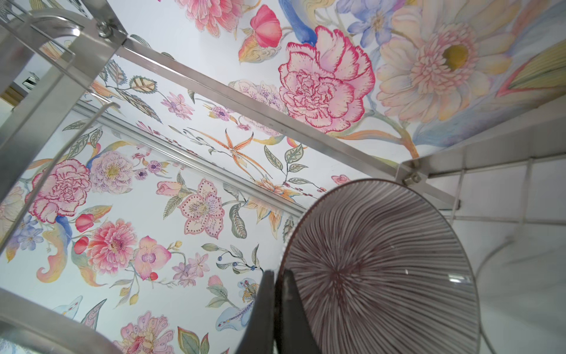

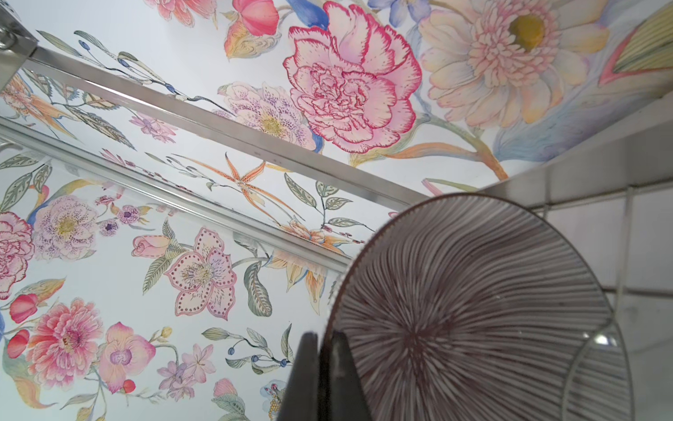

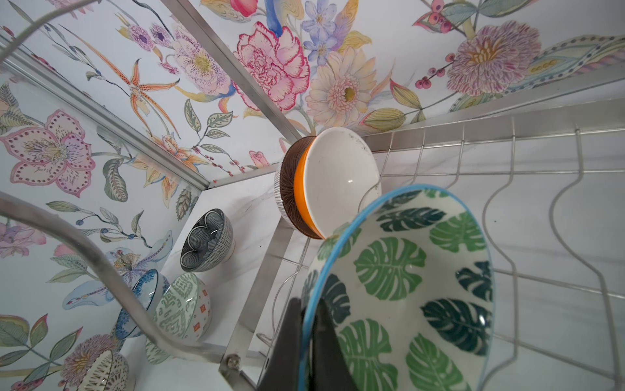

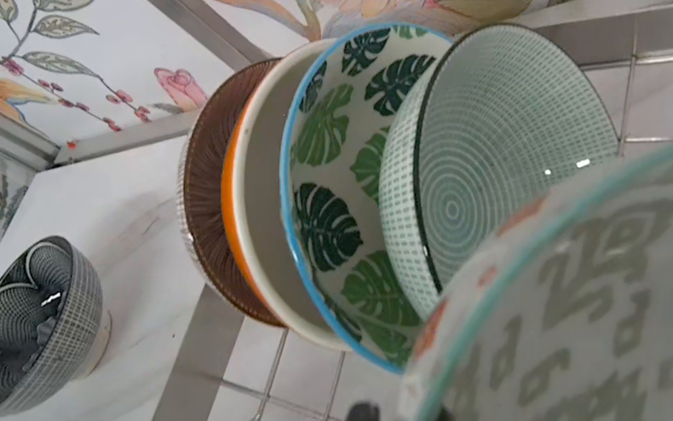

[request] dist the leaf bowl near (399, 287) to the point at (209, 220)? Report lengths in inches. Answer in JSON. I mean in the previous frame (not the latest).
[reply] {"result_in": 15.6}
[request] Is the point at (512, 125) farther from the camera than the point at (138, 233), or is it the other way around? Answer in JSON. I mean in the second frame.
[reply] {"result": "point at (138, 233)"}
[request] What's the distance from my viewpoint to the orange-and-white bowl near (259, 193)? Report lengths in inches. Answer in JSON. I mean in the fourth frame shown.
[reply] {"result_in": 7.9}
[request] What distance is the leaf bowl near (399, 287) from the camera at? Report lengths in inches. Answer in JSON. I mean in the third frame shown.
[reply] {"result_in": 5.8}
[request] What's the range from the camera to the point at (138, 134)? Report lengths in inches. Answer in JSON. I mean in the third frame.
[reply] {"result_in": 22.9}
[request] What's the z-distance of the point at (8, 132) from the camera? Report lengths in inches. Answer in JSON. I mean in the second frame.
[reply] {"result_in": 22.9}
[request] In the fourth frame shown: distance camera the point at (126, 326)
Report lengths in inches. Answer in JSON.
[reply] {"result_in": 17.7}
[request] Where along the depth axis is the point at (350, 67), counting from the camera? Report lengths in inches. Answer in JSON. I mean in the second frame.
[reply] {"result_in": 9.7}
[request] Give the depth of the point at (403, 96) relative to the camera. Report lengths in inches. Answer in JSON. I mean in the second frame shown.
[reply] {"result_in": 10.0}
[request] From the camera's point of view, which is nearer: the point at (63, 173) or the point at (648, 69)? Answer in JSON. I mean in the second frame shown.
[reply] {"result": "point at (648, 69)"}
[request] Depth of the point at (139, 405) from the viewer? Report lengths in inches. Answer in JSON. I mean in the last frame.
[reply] {"result_in": 16.1}
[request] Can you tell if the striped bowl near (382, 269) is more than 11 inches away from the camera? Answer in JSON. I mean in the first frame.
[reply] {"result": false}
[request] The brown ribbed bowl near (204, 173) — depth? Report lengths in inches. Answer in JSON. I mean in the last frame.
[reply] {"result_in": 9.0}
